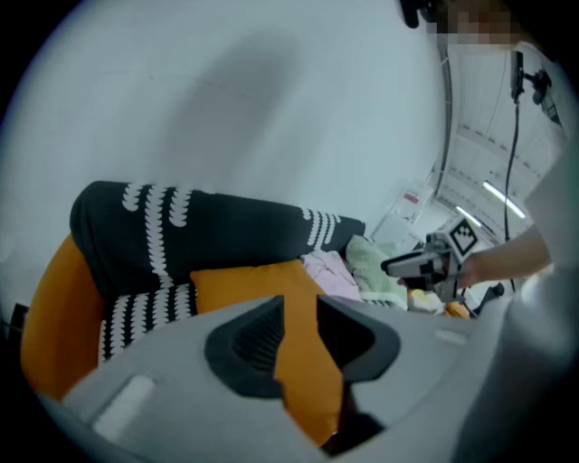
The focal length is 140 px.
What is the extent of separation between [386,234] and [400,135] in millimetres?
1113

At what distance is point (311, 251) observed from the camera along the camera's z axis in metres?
0.735

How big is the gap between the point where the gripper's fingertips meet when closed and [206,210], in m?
0.394

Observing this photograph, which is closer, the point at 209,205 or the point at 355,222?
the point at 209,205

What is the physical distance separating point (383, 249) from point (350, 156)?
74.3 cm

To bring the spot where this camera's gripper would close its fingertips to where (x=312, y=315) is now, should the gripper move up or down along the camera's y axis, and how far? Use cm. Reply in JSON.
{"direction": "down", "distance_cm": 19.9}

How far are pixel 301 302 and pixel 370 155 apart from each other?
863 mm

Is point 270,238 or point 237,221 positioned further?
point 270,238

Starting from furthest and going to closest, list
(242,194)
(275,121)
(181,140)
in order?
1. (242,194)
2. (275,121)
3. (181,140)

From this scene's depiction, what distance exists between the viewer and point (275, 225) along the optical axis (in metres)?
0.553

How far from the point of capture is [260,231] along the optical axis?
51.0 centimetres

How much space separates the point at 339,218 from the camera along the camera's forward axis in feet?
2.768

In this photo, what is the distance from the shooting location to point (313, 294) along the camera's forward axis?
0.436 meters

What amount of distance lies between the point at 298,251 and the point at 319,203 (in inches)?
11.30

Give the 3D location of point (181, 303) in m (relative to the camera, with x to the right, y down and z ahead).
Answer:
(-0.379, 0.242, 0.347)

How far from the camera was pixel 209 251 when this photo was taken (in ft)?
1.310

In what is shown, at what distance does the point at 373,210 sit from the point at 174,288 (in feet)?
4.620

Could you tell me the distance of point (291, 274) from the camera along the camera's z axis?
49.0 cm

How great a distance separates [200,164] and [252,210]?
230 millimetres

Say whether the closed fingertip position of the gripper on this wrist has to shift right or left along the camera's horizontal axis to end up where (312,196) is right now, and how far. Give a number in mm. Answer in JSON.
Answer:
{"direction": "right", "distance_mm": 81}

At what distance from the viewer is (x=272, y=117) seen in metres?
0.363

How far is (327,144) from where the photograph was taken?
0.526m

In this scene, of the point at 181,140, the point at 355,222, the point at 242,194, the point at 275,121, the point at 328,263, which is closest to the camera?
the point at 181,140

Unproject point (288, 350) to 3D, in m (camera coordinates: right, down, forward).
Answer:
(-0.017, 0.297, 0.275)

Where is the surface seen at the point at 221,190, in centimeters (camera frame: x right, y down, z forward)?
(-25.2, -13.9, 42.4)

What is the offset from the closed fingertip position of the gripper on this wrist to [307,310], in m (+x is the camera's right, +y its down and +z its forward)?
(0.029, 0.187, 0.266)
